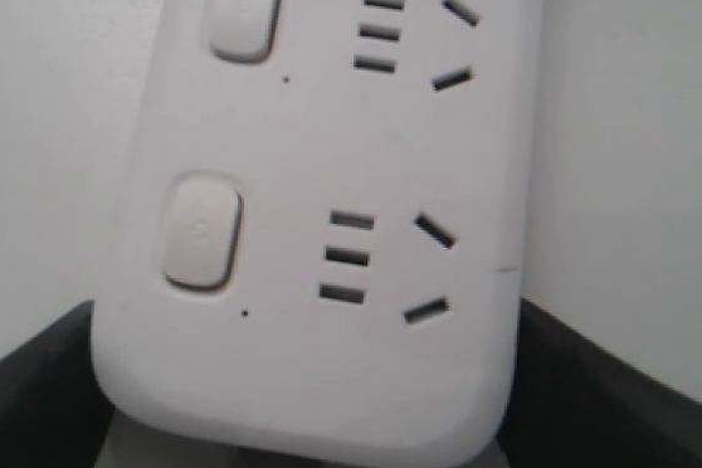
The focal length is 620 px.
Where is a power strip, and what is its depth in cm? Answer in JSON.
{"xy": [325, 371], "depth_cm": 9.3}
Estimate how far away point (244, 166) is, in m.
0.10
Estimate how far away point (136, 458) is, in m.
0.12
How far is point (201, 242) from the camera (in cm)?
9.7
